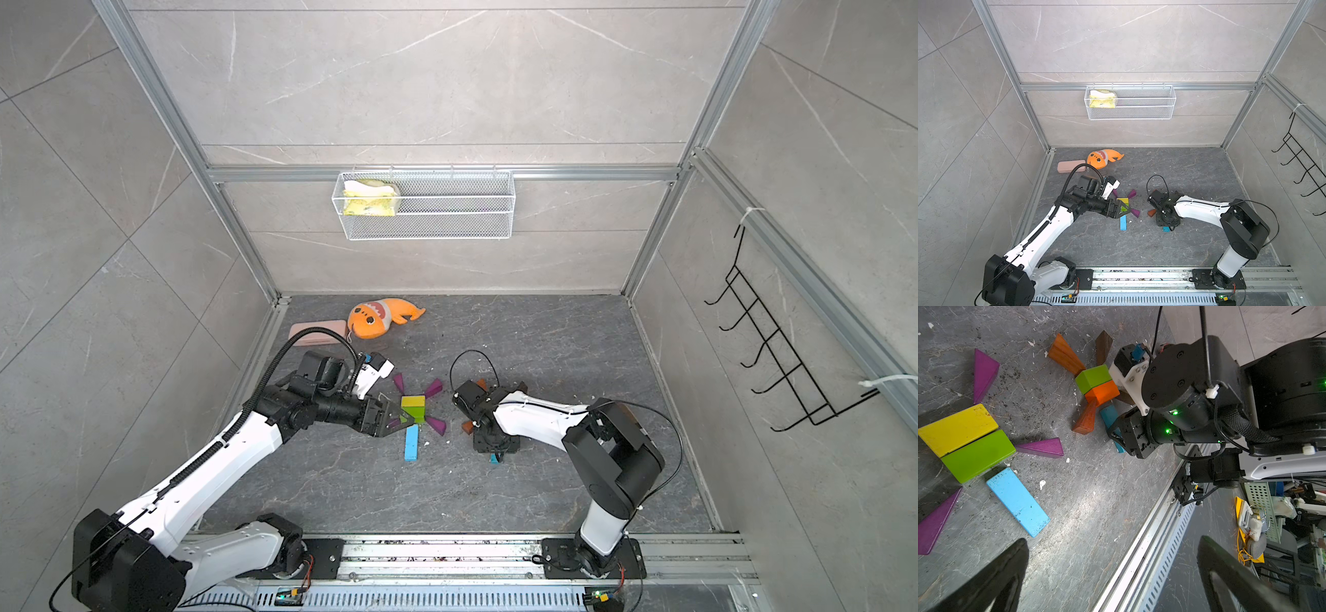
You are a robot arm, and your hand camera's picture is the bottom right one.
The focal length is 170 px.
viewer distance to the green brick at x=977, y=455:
18.1 cm
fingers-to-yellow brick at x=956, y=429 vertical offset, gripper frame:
up: 2.9 cm
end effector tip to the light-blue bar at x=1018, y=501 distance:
16.4 cm
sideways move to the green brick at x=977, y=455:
left: 14.3 cm
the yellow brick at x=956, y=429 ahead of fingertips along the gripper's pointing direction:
10.3 cm
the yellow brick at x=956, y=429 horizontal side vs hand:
left
